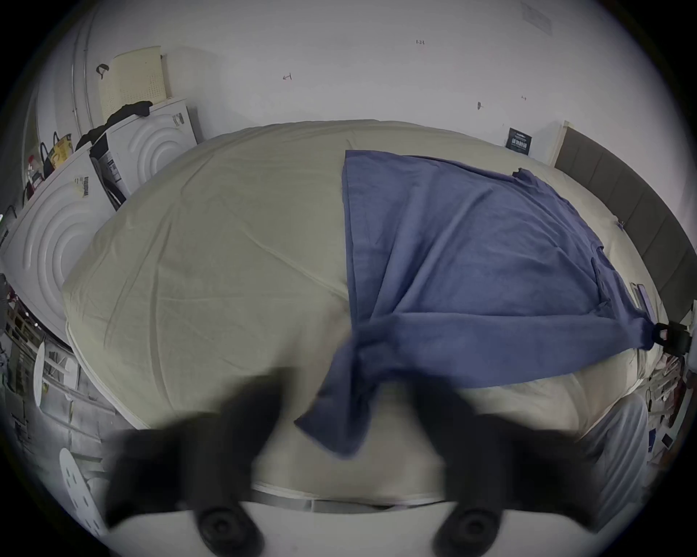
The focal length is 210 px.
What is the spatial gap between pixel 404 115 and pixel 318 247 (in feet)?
3.41

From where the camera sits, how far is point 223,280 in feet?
0.66

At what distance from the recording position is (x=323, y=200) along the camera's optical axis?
28.5 centimetres

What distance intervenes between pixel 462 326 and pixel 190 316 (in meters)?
0.26

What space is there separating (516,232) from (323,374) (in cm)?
31.9

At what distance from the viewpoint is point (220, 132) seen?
2.948 feet

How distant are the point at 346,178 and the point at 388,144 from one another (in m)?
0.26

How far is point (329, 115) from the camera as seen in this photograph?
2.774 ft

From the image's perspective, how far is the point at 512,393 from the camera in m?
0.12

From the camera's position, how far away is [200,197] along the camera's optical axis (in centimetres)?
33.0

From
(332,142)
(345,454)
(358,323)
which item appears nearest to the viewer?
(345,454)

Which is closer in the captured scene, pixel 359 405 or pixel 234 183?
pixel 359 405

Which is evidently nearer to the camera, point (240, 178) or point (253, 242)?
point (253, 242)

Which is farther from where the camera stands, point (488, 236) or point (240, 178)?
point (240, 178)

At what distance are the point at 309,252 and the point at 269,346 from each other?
10.8cm

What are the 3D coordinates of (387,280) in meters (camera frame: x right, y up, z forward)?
(0.036, -0.001, 0.187)

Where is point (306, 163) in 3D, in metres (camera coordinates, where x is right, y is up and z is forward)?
(-0.087, 0.244, 0.382)

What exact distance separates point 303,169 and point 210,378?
0.37 meters

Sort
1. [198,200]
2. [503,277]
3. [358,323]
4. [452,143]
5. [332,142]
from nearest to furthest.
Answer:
[358,323] → [503,277] → [198,200] → [332,142] → [452,143]

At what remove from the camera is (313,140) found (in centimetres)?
50.3

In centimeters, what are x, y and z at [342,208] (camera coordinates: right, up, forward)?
(-0.8, 9.6, 27.0)

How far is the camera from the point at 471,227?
0.800ft

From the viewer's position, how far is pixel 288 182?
327 millimetres
